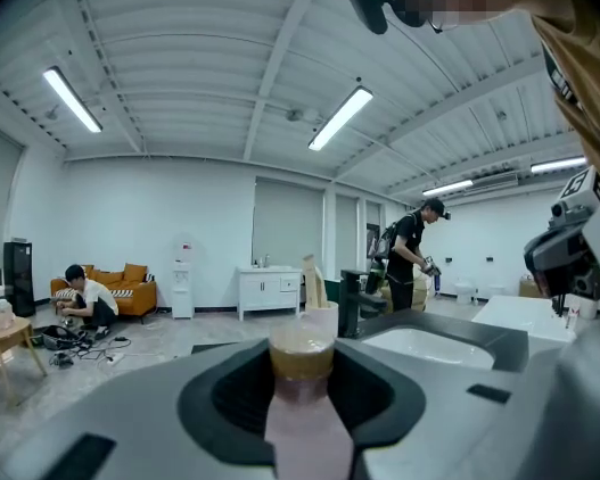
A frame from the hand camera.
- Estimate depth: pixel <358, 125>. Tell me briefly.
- Estimated at 216 centimetres.
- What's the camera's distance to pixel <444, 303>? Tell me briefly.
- About 310 centimetres.
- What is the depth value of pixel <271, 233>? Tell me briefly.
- Pixel <271, 233> sits about 313 centimetres away.
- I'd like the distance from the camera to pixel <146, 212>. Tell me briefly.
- Approximately 222 centimetres.
